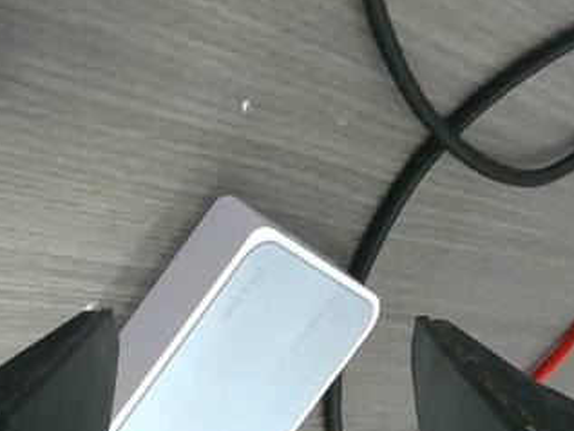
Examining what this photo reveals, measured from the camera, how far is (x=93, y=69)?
0.639 feet

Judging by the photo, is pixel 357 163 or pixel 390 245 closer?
pixel 357 163

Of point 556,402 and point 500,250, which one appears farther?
point 500,250

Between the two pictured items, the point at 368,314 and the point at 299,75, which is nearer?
the point at 299,75

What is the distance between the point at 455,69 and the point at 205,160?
0.311 feet

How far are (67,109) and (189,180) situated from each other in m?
0.043

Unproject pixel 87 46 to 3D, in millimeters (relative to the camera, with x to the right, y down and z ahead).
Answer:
(-49, -41, 191)

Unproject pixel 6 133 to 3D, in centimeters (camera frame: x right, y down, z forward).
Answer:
(-6.8, -2.0, 18.9)

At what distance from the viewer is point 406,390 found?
1.090 ft

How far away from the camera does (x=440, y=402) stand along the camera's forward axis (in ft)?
0.397

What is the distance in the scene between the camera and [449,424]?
0.374 ft

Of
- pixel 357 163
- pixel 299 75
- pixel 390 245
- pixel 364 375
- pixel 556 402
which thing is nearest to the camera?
pixel 556 402

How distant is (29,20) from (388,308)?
17.5 centimetres

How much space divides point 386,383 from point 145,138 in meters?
0.163

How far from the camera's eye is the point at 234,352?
23.3cm

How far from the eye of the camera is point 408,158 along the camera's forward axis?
270mm

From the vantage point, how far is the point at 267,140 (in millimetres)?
234

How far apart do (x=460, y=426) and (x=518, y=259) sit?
9.41 inches

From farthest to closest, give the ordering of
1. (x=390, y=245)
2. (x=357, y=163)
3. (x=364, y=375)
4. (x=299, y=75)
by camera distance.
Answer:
(x=364, y=375) → (x=390, y=245) → (x=357, y=163) → (x=299, y=75)

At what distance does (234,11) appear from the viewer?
0.209 meters

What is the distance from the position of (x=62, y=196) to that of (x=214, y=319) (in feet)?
0.179

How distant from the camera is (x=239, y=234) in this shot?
219 millimetres

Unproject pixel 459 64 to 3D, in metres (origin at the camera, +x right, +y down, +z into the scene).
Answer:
(0.057, -0.051, 0.263)
